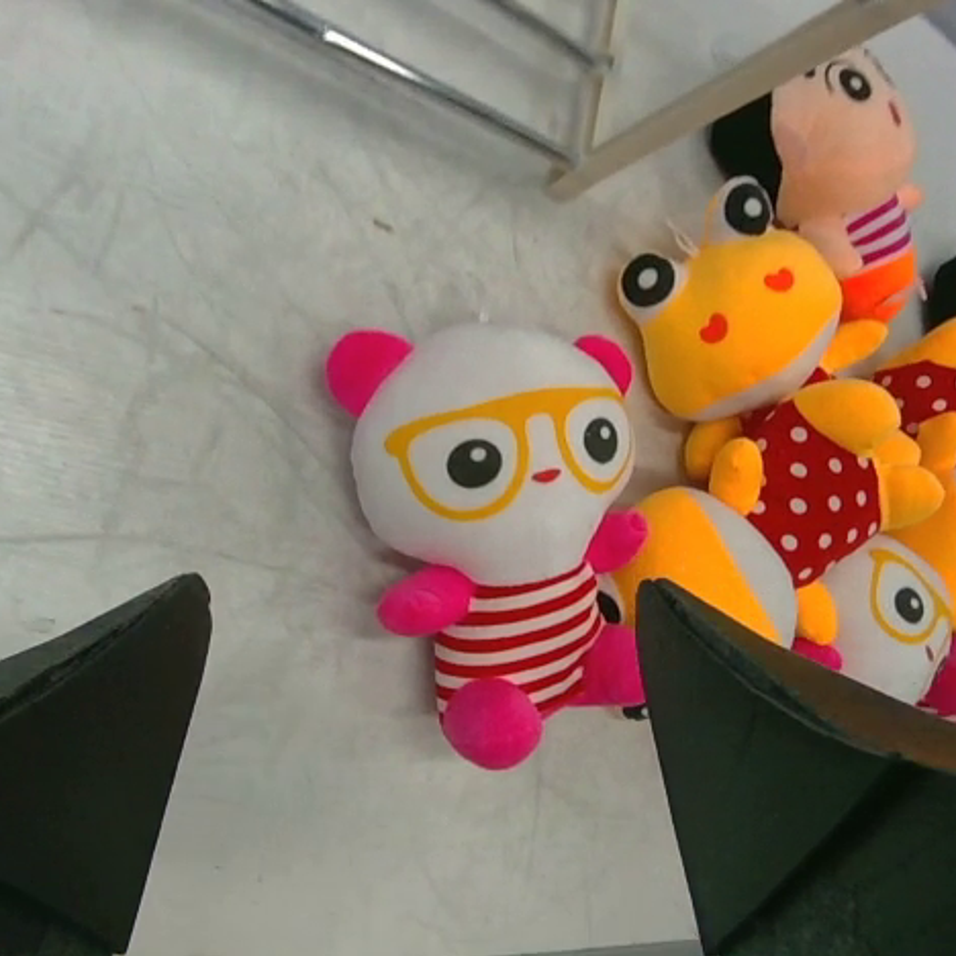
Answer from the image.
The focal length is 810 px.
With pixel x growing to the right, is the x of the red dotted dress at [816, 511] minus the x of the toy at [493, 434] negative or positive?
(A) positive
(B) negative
(A)
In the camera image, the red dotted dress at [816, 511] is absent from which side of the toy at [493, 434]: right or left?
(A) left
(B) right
(A)
